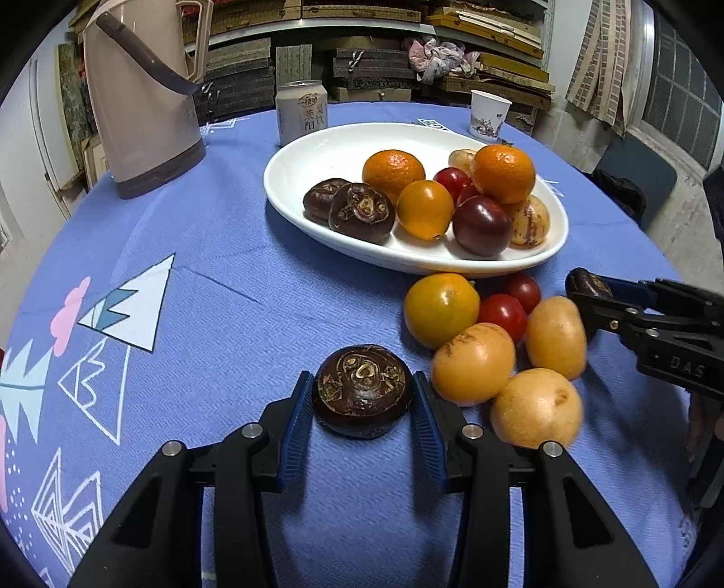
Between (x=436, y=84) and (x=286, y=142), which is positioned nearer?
(x=286, y=142)

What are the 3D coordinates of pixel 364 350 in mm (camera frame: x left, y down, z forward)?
(0, 18, 117)

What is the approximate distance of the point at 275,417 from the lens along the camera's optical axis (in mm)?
86

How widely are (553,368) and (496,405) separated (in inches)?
1.52

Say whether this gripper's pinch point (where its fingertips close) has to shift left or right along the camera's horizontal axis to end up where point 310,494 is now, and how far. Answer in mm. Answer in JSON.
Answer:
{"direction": "left", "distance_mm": 22}

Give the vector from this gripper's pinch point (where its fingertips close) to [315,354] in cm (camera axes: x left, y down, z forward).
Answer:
(2.4, -1.1, 0.8)

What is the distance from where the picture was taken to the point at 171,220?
0.213 m

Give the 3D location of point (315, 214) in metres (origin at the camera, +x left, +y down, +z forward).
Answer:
(0.032, -0.062, 0.177)

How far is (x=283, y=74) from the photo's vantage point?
879mm

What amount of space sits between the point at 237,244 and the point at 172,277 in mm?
56

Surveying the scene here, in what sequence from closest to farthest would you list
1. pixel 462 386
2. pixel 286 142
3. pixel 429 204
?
pixel 462 386 < pixel 429 204 < pixel 286 142

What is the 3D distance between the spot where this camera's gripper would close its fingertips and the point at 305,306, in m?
0.054

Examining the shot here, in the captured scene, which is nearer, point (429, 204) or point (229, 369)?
point (229, 369)

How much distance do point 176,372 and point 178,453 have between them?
83mm

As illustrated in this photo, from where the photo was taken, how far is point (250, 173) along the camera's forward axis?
0.260 metres

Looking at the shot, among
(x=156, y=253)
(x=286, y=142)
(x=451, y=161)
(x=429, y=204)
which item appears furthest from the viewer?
(x=286, y=142)

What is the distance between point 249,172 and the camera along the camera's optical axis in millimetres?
263

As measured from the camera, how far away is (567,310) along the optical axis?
112mm

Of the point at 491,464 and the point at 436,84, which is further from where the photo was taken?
the point at 436,84

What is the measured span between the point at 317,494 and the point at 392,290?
0.117 m

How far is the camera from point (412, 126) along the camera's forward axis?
0.280 meters

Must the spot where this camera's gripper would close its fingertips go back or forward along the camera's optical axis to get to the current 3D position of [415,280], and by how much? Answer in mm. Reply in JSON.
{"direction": "forward", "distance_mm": 37}

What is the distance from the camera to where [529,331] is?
0.124m

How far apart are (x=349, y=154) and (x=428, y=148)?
0.312ft

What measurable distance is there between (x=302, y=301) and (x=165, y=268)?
0.399 ft

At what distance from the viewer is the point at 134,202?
25.3cm

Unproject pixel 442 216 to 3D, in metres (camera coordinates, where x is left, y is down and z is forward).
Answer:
(-0.048, -0.056, 0.160)
